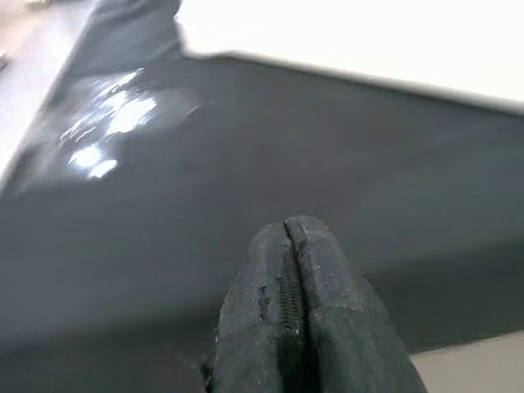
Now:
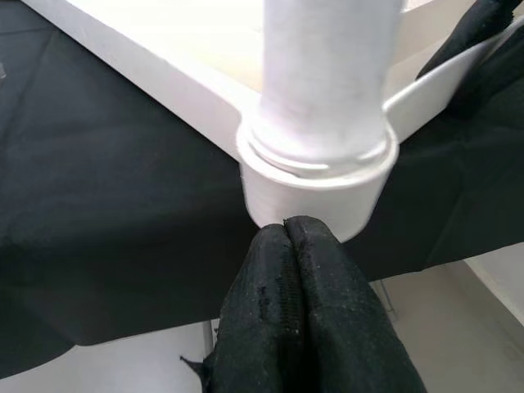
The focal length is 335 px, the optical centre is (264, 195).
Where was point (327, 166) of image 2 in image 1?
out of view
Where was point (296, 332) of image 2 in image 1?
on the gripper
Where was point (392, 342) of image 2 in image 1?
on the gripper
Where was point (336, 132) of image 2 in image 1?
out of view
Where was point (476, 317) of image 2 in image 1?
out of view
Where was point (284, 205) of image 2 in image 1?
out of view
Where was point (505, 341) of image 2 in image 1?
out of view
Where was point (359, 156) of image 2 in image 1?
out of view
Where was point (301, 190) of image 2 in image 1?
out of view
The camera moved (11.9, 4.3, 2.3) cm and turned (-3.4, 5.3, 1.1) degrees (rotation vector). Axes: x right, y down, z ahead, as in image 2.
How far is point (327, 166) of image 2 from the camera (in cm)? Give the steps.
In image 1: out of view, so can't triangulate
Depth ~ 9.5 cm
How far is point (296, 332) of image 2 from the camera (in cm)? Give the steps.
In image 1: it moves with the camera, so can't triangulate
Depth ~ 5.8 cm
